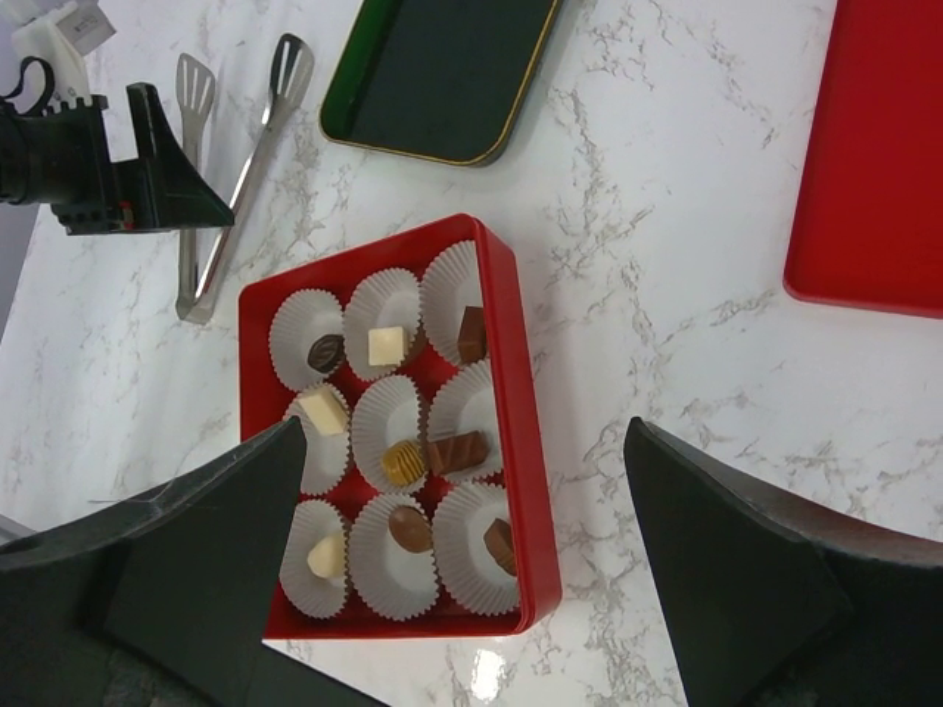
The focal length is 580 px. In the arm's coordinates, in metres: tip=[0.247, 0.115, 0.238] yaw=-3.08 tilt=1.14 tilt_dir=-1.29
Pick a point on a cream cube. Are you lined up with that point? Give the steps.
Cream cube: pixel (321, 408)
Going straight down, the gripper lands at: (627, 464)
Offset right in the image: about -0.211 m
Offset up in the image: about 0.045 m
Image right, in the arm's axes = (cos(yaw), sin(yaw)) = (cos(-3.08), sin(-3.08)) = (-0.998, -0.062)
Image up, in the arm's axes = (-sin(yaw), cos(yaw)) = (0.062, -0.998)
Move = offset right * image right + offset up * image up = -0.211 * (-0.998, -0.062) + 0.045 * (0.062, -0.998) = (0.213, -0.032) m
Target = tip + move = (0.247, 0.115) + (0.213, -0.032) = (0.460, 0.083) m
Length of the move = sqrt(0.213^2 + (-0.032)^2) = 0.215 m
Lined up (within 0.02 m)? 0.215 >= 0.02, so no
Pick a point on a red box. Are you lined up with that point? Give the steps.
Red box: pixel (263, 398)
Going straight down, the gripper lands at: (627, 464)
Offset right in the image: about -0.254 m
Offset up in the image: about 0.054 m
Image right, in the arm's axes = (cos(yaw), sin(yaw)) = (cos(-3.08), sin(-3.08)) = (-0.998, -0.062)
Image up, in the arm's axes = (-sin(yaw), cos(yaw)) = (0.062, -0.998)
Move = offset right * image right + offset up * image up = -0.254 * (-0.998, -0.062) + 0.054 * (0.062, -0.998) = (0.257, -0.038) m
Target = tip + move = (0.247, 0.115) + (0.257, -0.038) = (0.504, 0.077) m
Length of the move = sqrt(0.257^2 + (-0.038)^2) = 0.260 m
Lined up (within 0.02 m)? 0.260 >= 0.02, so no
